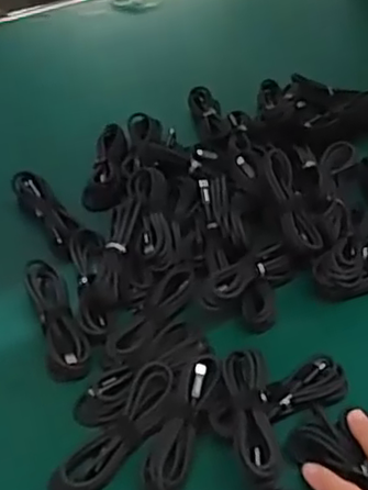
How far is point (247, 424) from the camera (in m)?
0.476
